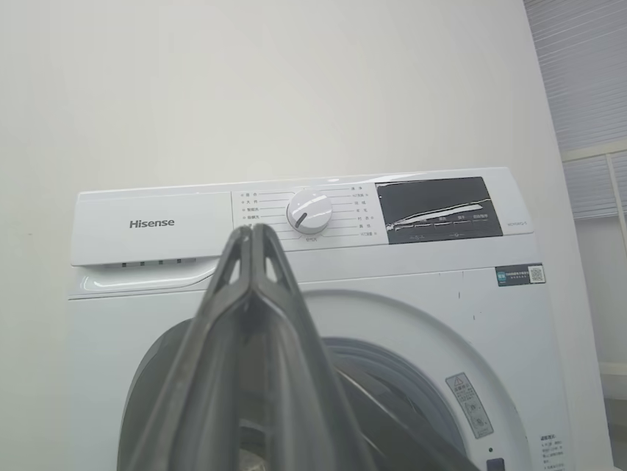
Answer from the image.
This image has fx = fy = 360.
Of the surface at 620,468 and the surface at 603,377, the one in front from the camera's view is the surface at 620,468.
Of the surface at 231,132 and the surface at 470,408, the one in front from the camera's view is the surface at 470,408.
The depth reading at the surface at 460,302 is 48 cm.
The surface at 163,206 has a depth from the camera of 44 cm.
